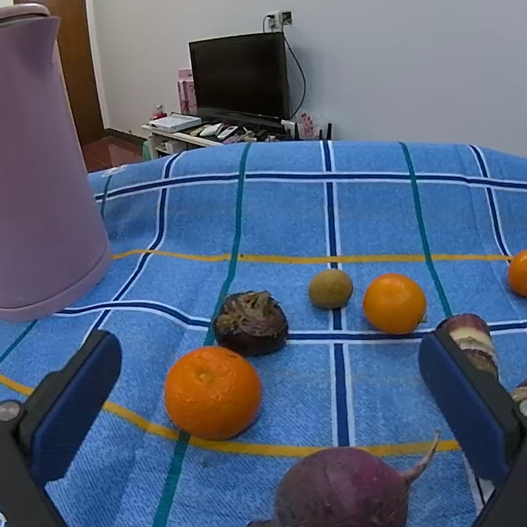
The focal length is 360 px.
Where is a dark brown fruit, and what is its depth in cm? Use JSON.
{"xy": [251, 326], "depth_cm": 19.8}
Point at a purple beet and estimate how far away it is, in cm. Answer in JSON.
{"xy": [342, 503], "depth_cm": 8.8}
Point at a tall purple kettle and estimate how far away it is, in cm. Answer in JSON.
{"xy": [1, 146], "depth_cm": 18.6}
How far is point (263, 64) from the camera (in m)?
1.639
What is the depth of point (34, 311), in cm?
23.3
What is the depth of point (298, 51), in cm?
162.3
